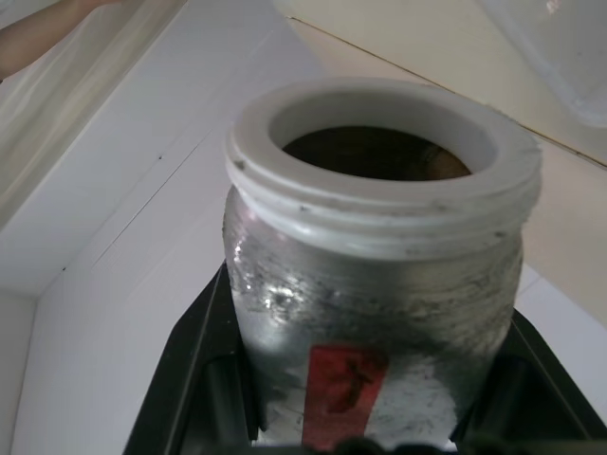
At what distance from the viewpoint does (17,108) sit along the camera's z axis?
94.5 cm

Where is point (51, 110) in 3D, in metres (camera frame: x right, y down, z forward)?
(-0.660, -0.313, 0.966)

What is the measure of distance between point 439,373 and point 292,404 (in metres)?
0.024

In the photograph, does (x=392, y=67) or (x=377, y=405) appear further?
(x=392, y=67)

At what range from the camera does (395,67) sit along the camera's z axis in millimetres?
357

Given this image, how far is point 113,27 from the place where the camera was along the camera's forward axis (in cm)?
89.4

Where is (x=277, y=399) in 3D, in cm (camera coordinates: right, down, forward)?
(-0.4, 2.8, 6.2)

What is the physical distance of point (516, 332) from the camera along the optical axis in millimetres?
65

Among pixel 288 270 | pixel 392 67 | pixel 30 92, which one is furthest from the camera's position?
pixel 30 92

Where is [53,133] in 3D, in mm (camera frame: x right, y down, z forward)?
(-678, -262, 1001)

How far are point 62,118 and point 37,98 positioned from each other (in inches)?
2.73

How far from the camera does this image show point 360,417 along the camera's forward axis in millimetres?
60

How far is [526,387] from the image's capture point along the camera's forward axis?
61 millimetres

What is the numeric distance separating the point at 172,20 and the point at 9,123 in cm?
50.7

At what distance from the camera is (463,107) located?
0.195 feet

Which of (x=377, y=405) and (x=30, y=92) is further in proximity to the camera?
(x=30, y=92)

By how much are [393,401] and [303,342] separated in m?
0.018

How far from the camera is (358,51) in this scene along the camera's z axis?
1.452 ft

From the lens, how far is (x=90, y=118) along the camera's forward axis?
3.274 ft

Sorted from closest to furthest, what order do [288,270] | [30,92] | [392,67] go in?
[288,270], [392,67], [30,92]

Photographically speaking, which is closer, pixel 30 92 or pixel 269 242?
pixel 269 242

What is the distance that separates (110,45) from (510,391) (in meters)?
1.106
